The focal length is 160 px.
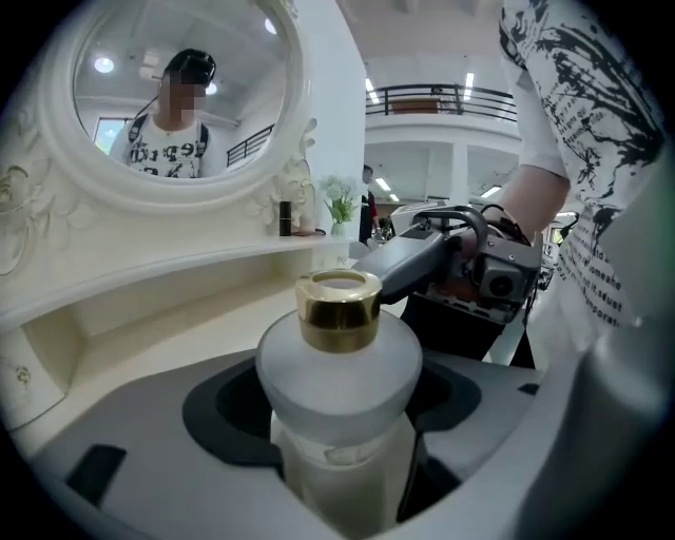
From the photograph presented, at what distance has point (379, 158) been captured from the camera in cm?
291.5

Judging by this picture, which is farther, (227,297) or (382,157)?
(382,157)

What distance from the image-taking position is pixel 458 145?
5.528 feet

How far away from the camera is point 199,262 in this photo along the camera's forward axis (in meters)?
0.13

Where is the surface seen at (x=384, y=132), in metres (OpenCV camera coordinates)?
(0.764, -2.249, 2.077)

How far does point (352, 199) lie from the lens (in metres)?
0.47

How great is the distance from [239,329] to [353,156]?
2.801ft

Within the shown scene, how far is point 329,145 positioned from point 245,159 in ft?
1.10

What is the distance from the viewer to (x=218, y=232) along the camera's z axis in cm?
22.6

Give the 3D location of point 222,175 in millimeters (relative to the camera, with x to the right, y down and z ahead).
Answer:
(-189, -153, 204)

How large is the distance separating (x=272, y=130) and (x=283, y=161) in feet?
0.29

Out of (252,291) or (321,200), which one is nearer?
(252,291)

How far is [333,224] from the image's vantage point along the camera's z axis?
0.52 metres

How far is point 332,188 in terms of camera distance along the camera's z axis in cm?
42.4

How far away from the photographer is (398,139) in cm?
203.6

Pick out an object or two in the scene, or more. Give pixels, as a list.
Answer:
- bottle (338,368)

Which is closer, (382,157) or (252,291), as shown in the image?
(252,291)

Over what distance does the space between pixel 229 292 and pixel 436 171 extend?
13.479 feet
